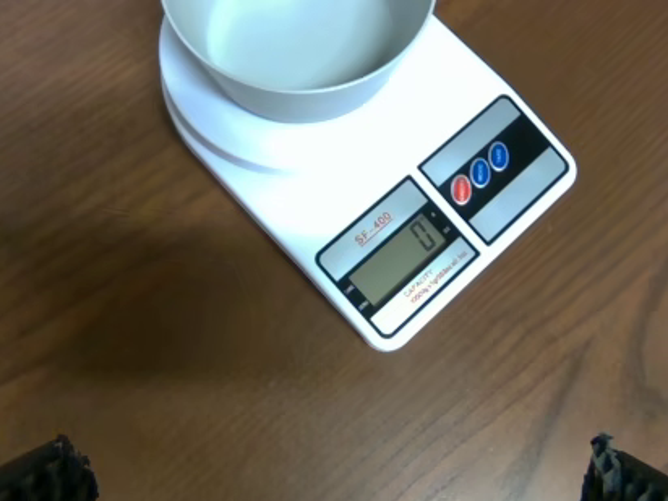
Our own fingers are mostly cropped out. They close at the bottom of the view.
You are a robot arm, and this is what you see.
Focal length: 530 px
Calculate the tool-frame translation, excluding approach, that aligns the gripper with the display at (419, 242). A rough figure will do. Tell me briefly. It's 40mm right and 23mm down.
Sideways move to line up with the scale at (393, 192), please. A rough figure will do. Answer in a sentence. The left/right displacement of the scale at (393, 192) relative to the tool tip is 27mm right.
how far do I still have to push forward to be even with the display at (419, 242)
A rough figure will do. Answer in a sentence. In the gripper's forward direction, the gap from the tips to the display at (419, 242) measures 182mm.
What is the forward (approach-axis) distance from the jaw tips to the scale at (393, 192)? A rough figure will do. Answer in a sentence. The approach-axis offset between the TCP and the scale at (393, 192) is 195mm.
